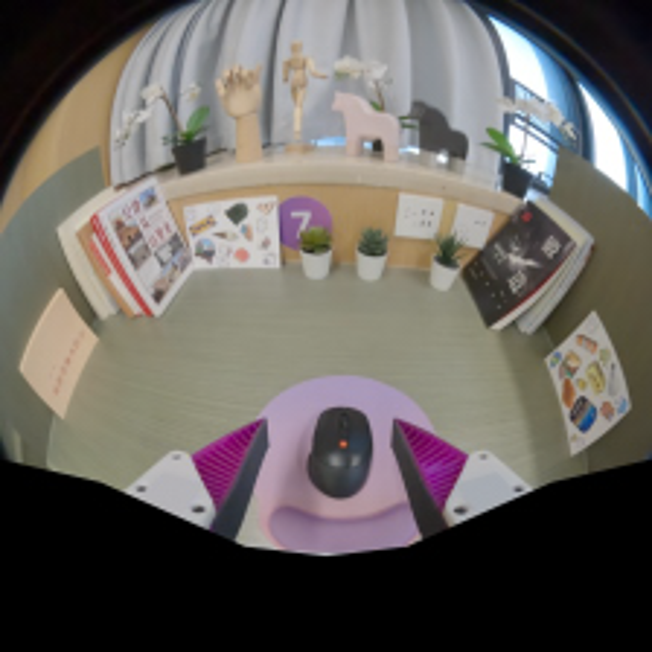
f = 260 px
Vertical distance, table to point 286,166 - 20.9cm
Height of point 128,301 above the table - 4.2cm
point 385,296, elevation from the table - 0.0cm
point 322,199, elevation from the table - 14.2cm
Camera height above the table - 29.8cm
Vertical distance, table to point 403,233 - 8.6cm
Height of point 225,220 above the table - 11.0cm
